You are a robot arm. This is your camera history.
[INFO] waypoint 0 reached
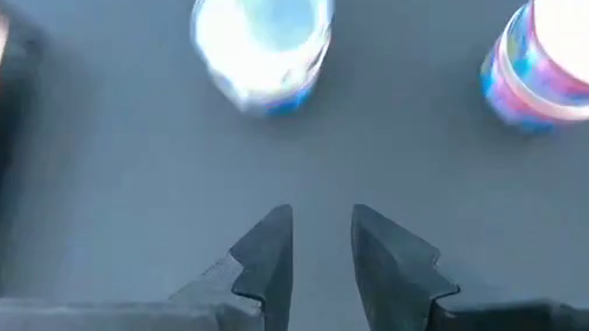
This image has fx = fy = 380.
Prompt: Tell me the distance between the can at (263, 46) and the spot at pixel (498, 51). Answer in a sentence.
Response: It's about 16.2 cm.

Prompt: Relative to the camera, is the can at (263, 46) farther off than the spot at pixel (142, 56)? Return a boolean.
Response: false

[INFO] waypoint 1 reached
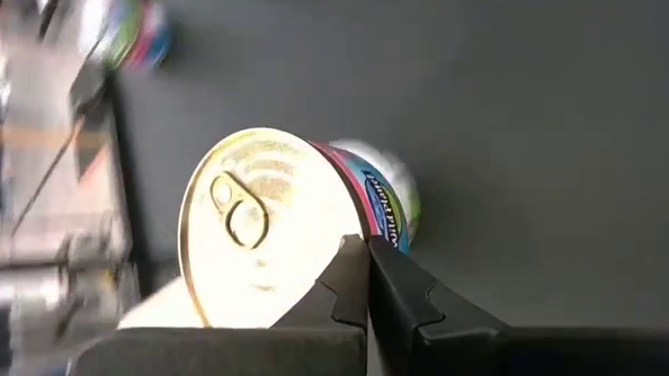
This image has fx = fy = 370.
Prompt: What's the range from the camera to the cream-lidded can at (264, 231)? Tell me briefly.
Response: About 12.9 cm from the camera.

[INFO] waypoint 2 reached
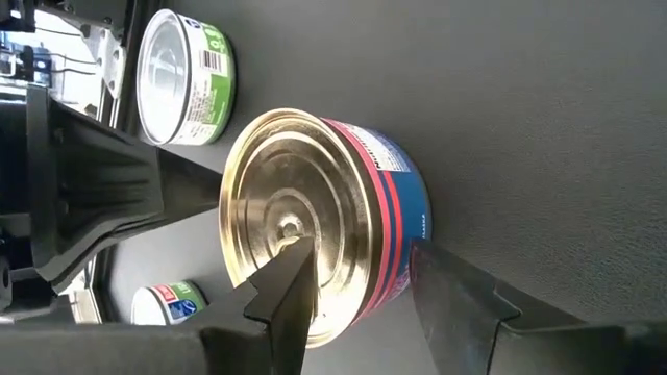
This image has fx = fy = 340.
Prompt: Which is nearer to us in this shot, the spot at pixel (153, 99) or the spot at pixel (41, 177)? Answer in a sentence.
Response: That would be the spot at pixel (41, 177).

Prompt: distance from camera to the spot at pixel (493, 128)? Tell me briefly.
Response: Depth: 11.0 cm.

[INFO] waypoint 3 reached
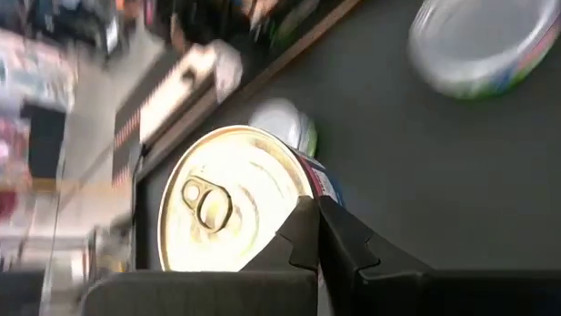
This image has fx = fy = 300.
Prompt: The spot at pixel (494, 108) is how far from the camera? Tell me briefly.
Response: About 20.4 cm.

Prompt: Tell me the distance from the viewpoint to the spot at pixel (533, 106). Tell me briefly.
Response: Estimated at 18.9 cm.

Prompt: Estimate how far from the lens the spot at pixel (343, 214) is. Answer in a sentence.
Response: The depth is 8.8 cm.

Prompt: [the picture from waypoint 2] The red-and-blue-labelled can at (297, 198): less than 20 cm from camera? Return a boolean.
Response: true

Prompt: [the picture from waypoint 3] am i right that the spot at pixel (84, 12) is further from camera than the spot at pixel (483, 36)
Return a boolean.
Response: true

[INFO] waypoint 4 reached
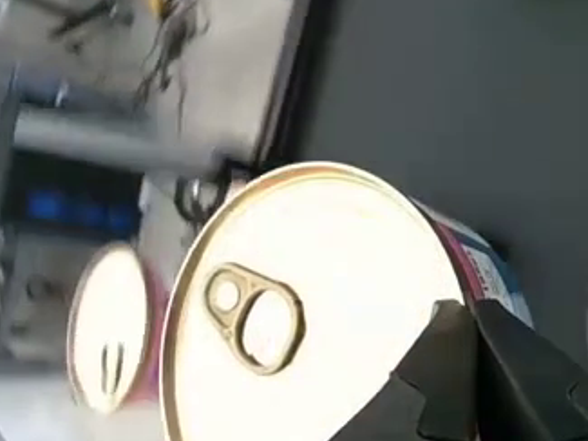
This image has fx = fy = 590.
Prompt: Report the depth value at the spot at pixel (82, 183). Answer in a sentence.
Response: Its depth is about 234.9 cm.

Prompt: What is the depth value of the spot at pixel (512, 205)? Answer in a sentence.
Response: The spot at pixel (512, 205) sits about 30.0 cm away.

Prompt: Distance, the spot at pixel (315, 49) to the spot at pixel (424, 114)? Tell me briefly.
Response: Just about 12.9 cm.

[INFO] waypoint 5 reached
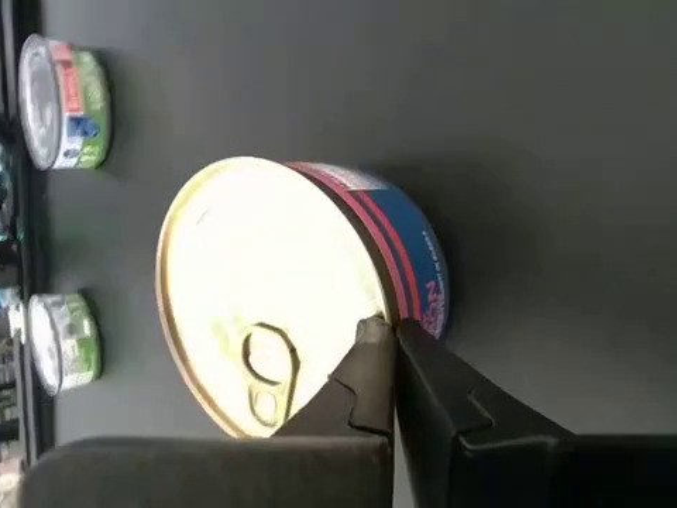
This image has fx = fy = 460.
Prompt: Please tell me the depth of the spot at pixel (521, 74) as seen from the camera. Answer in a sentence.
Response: I'd say 11.3 cm.

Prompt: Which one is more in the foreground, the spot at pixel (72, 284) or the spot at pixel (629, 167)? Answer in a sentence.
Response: The spot at pixel (629, 167) is closest.

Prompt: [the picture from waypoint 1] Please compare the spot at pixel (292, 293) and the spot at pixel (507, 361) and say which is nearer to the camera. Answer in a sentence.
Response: Pretty sure it's the spot at pixel (507, 361).

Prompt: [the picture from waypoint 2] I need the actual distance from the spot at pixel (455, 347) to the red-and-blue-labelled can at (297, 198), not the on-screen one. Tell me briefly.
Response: Roughly 6.7 cm in a straight line.

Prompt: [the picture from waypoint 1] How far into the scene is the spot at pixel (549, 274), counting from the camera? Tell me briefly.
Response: Approximately 18.6 cm.

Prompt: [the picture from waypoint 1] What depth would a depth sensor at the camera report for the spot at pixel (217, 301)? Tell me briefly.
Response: Approximately 13.8 cm.

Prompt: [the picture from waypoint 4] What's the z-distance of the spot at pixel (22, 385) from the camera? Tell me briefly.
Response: Maybe 312.1 cm.

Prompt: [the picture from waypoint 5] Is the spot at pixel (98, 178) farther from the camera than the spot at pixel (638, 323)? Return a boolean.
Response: true

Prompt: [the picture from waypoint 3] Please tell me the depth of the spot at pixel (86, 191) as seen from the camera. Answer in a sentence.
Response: The depth is 351.3 cm.

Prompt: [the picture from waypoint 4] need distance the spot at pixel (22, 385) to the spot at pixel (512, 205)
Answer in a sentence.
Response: That's roughly 325.4 cm.

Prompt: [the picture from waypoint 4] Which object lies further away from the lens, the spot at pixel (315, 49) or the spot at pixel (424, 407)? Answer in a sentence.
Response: The spot at pixel (315, 49) is further.

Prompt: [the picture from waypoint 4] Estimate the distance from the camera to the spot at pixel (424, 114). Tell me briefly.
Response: Estimated at 36.0 cm.

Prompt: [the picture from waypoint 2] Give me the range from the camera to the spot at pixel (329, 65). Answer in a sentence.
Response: That's 15.8 cm.

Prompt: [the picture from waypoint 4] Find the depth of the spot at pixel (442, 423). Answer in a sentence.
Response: It's about 6.0 cm away.

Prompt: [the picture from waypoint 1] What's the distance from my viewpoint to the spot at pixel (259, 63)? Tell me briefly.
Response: 34.3 cm from the camera.

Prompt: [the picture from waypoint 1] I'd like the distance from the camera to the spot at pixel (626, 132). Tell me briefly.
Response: About 17.2 cm.

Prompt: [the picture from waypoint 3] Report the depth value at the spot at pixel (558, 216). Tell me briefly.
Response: 17.0 cm.

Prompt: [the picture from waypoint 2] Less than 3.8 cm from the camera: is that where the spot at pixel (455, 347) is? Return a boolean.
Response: false

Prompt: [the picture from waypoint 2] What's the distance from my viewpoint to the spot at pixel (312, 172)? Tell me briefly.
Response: Looks like 11.3 cm.

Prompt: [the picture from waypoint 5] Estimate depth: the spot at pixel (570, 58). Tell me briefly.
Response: Approximately 10.4 cm.

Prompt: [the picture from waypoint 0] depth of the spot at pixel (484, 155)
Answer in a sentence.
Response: It's about 28.6 cm away.

